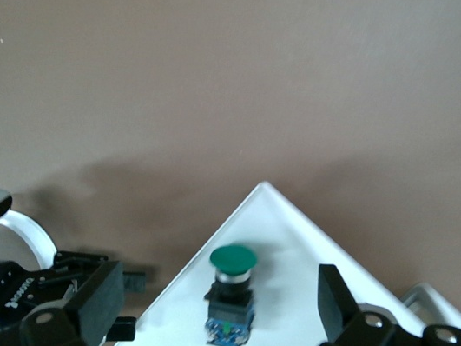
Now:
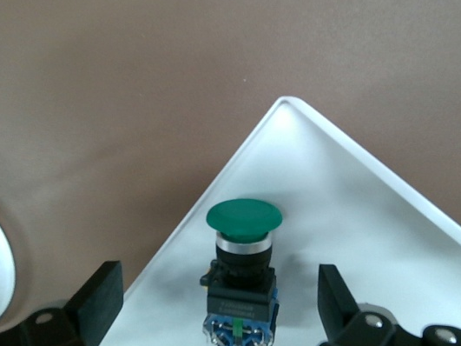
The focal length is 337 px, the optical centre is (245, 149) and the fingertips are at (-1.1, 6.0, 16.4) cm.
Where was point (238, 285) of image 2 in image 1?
[228, 300]
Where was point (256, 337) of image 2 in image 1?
[238, 334]
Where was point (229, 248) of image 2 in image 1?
[223, 278]
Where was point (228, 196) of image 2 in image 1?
[223, 244]
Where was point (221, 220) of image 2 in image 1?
[218, 260]
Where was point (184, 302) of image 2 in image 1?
[192, 310]
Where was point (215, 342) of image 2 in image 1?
[212, 336]
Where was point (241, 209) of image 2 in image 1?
[232, 254]
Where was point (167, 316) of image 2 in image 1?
[180, 320]
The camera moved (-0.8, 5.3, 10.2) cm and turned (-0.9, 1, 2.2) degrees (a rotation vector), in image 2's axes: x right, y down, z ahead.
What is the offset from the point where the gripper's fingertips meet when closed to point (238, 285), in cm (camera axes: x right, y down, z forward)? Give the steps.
Match in image 1: (228, 300)
Lens distortion: small, but there's too little parallax to triangulate reliably
Depth ≈ 17.6 cm
Right of the camera = (x - centre x) × depth / focal length = (238 - 245) × 17.6 / 337 = -0.4 cm
Down from the camera = (y - centre y) × depth / focal length = (285 - 149) × 17.6 / 337 = 7.1 cm
From the fingertips = (right, down, depth) - fingertips = (-0.4, 7.1, 17.6) - (-1.1, 6.0, 16.4) = (0.7, 1.1, 1.2) cm
Between the fingers? maybe
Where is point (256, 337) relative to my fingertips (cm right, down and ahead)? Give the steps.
Match in image 1: (238, 334)
Lens distortion: small, but there's too little parallax to triangulate reliably
Depth ≈ 17.8 cm
Right of the camera = (x - centre x) × depth / focal length = (256 - 245) × 17.8 / 337 = 0.6 cm
Down from the camera = (y - centre y) × depth / focal length = (337 - 149) × 17.8 / 337 = 9.9 cm
From the fingertips = (right, down, depth) - fingertips = (0.6, 9.9, 17.8) - (-1.1, 6.0, 16.4) = (1.7, 3.9, 1.4) cm
Between the fingers? no
